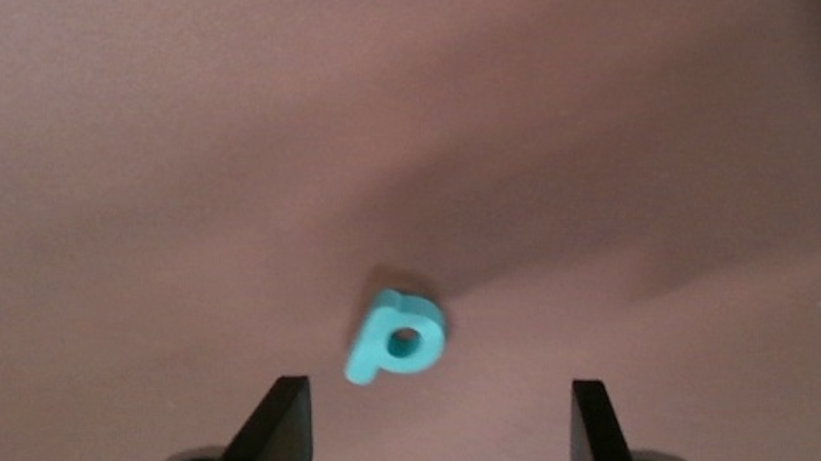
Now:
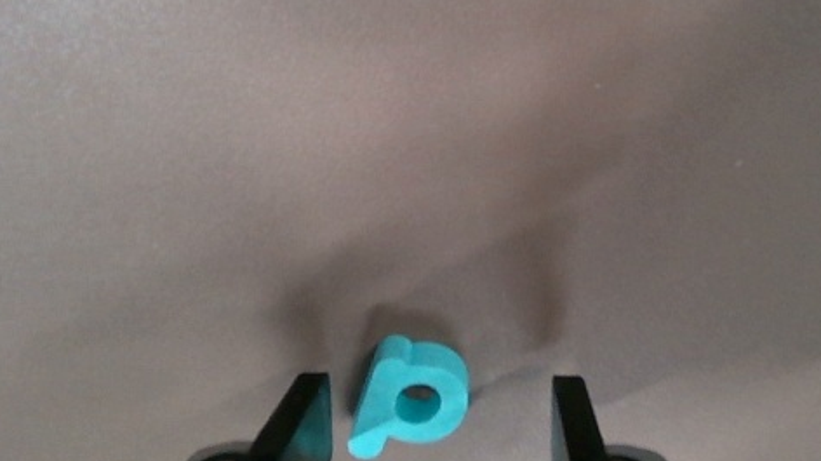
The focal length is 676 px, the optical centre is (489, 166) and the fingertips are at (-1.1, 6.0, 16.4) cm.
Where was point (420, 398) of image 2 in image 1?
[406, 338]
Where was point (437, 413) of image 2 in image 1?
[420, 350]
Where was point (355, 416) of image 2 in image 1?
[351, 350]
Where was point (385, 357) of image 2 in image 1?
[379, 305]
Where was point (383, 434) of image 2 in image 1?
[375, 365]
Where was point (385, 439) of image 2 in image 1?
[376, 369]
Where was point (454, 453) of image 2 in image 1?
[430, 380]
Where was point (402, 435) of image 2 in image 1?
[390, 366]
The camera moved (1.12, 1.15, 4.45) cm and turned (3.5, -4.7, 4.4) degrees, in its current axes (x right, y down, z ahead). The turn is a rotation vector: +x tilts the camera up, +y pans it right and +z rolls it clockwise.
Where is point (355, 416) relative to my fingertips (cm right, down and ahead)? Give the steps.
In image 1: (351, 350)
Lens distortion: small
Corrected for the turn = (351, 350) rotated by (-3.5, 4.7, -4.4) degrees = (422, 401)
Parallax in x = 422 − 355 = 67 px
Pixels from centre = 422 − 489 = -67 px
Depth = (focal length × move right − pixels from centre × move ahead) ÷ parallax = (676 × 1.12 − (-67) × 4.45) ÷ 67 = (757.12 − (-298.15)) ÷ 67 = 1055.27 ÷ 67 = 15.8 cm
Right of the camera = (x − centre x) × depth ÷ focal length = (355 − 489) × 15.8 ÷ 676 = -3.1 cm
Down from the camera = (y − centre y) × depth ÷ focal length = (416 − 166) × 15.8 ÷ 676 = 5.8 cm
Offset = (right, down, depth) − fingertips = (-3.1, 5.8, 15.8) − (-1.1, 6.0, 16.4) = (-2.0, -0.2, -0.6) cm
Would closing now pinch that exact spot? maybe
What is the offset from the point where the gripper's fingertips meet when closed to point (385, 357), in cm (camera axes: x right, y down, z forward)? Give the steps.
In image 1: (379, 305)
Lens distortion: small
Corrected for the turn = (379, 305) rotated by (-3.5, 4.7, -4.4) degrees = (447, 353)
Parallax in x = 447 − 385 = 62 px
Pixels from centre = 447 − 489 = -42 px
Depth = (focal length × move right − pixels from centre × move ahead) ÷ parallax = (676 × 1.12 − (-42) × 4.45) ÷ 62 = (757.12 − (-186.9)) ÷ 62 = 944.02 ÷ 62 = 15.2 cm
Right of the camera = (x − centre x) × depth ÷ focal length = (385 − 489) × 15.2 ÷ 676 = -2.3 cm
Down from the camera = (y − centre y) × depth ÷ focal length = (357 − 166) × 15.2 ÷ 676 = 4.3 cm
Offset = (right, down, depth) − fingertips = (-2.3, 4.3, 15.2) − (-1.1, 6.0, 16.4) = (-1.2, -1.7, -1.2) cm
Would closing now pinch that exact spot? maybe
